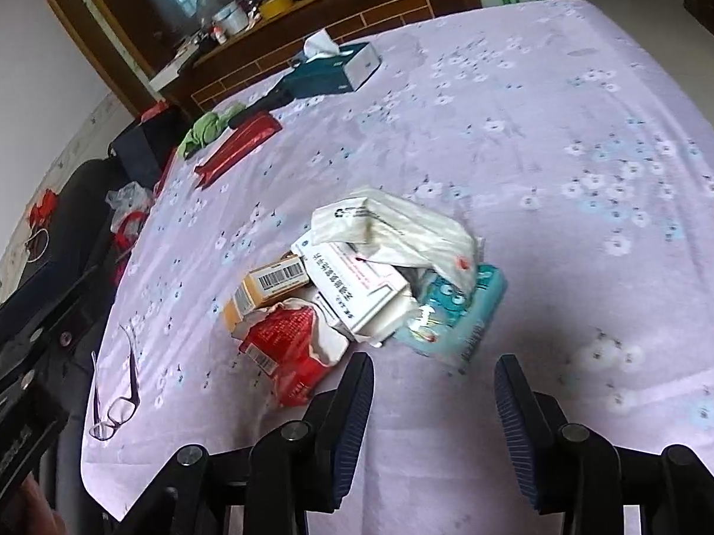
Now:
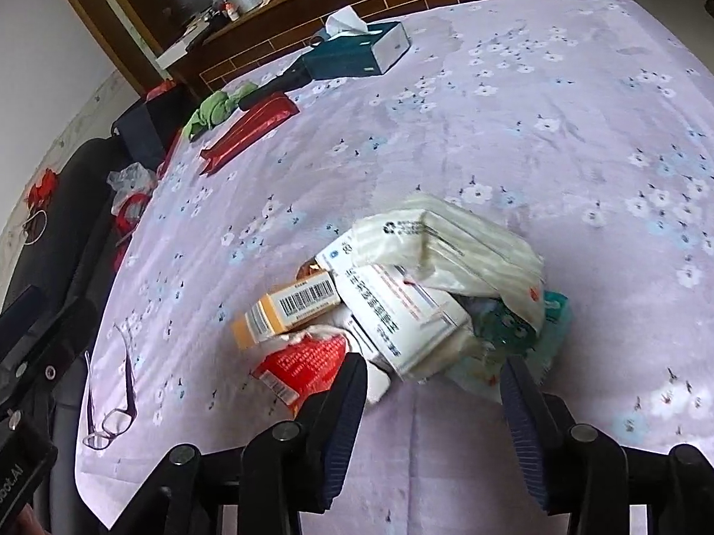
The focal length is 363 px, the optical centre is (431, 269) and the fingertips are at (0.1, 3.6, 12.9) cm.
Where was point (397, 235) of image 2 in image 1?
[345, 218]
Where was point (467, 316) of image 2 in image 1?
[406, 283]
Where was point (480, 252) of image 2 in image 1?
[417, 231]
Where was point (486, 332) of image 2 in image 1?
[428, 299]
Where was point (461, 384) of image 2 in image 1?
[406, 343]
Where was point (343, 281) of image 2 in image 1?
[311, 264]
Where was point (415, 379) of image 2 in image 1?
[370, 342]
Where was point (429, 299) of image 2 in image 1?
[376, 271]
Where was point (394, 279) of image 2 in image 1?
[350, 257]
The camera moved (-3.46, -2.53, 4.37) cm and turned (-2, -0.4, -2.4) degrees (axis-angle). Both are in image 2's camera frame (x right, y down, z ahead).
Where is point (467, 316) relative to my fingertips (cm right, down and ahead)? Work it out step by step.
In image 1: (406, 283)
Lens distortion: small
Without the rotation = (406, 283) rotated by (2, 0.4, 2.4) degrees = (408, 269)
Parallax in x = 408 - 467 = -59 px
Pixels from centre = 408 - 431 = -23 px
Depth = (focal length * move right - pixels from centre * move ahead) / parallax = (363 * (-3.46) - (-23) * 4.37) / (-59) = (-1255.98 - (-100.51)) / (-59) = -1155.47 / (-59) = 19.6 cm
Right of the camera = (x - centre x) * depth / focal length = (467 - 431) * 19.6 / 363 = 1.9 cm
Down from the camera = (y - centre y) * depth / focal length = (316 - 269) * 19.6 / 363 = 2.5 cm
Offset = (right, down, depth) - fingertips = (1.9, 2.5, 19.6) - (0.1, 3.6, 12.9) = (1.8, -1.1, 6.7) cm
Between the fingers? no
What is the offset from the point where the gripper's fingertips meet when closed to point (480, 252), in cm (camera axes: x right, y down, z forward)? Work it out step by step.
In image 1: (417, 231)
Lens distortion: small
Without the rotation = (417, 231) rotated by (2, 0.4, 2.4) degrees = (421, 218)
Parallax in x = 421 - 480 = -59 px
Pixels from centre = 421 - 431 = -10 px
Depth = (focal length * move right - pixels from centre * move ahead) / parallax = (363 * (-3.46) - (-10) * 4.37) / (-59) = (-1255.98 - (-43.7)) / (-59) = -1212.28 / (-59) = 20.5 cm
Right of the camera = (x - centre x) * depth / focal length = (480 - 431) * 20.5 / 363 = 2.8 cm
Down from the camera = (y - centre y) * depth / focal length = (252 - 269) * 20.5 / 363 = -1.0 cm
Offset = (right, down, depth) - fingertips = (2.8, -1.0, 20.5) - (0.1, 3.6, 12.9) = (2.7, -4.6, 7.6) cm
Between the fingers? no
